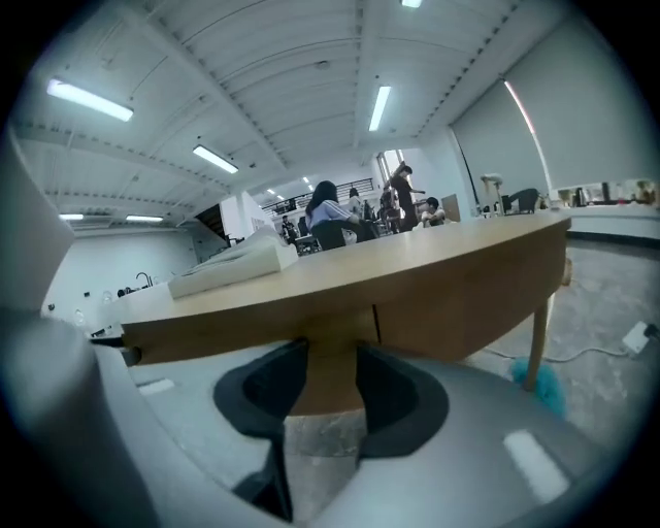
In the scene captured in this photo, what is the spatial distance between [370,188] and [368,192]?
17.4 cm

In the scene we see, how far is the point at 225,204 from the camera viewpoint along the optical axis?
13.799ft

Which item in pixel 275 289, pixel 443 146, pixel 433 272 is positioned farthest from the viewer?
pixel 443 146

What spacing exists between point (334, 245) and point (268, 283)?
4.296 ft

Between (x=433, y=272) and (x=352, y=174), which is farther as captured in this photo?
(x=352, y=174)

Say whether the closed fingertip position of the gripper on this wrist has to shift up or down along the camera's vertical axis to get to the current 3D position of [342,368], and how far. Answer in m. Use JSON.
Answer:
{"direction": "down", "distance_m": 0.022}

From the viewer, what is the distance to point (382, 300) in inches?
3.22

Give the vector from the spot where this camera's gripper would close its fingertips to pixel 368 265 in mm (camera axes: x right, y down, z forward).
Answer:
(36, -52, 13)

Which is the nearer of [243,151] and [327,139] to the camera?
[243,151]

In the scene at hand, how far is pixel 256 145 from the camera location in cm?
265.1

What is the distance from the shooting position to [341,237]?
138.9cm

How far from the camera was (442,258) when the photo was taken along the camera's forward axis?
0.268 feet

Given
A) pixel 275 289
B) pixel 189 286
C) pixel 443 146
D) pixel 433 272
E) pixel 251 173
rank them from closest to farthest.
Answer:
pixel 433 272
pixel 275 289
pixel 189 286
pixel 443 146
pixel 251 173

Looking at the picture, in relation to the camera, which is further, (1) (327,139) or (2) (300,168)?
(2) (300,168)

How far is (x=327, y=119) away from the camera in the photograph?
2418mm

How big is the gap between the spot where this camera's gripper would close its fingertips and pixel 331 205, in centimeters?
133.1

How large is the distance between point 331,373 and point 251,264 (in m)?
0.20

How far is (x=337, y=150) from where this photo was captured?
11.859 ft

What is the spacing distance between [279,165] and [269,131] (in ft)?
3.61

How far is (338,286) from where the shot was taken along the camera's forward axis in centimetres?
8.2

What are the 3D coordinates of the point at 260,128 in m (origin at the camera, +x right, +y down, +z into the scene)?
(-1.309, -2.507, 2.190)

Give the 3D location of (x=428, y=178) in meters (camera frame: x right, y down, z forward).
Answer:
(2.738, -2.390, 3.644)

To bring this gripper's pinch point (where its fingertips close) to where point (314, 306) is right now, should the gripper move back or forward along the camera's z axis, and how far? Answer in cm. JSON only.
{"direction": "back", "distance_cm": 2.3}

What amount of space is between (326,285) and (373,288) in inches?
1.07

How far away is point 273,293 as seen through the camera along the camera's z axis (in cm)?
10.0

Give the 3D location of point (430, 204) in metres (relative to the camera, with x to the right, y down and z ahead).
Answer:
(1.644, -0.978, 2.230)

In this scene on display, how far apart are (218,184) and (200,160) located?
3.882ft
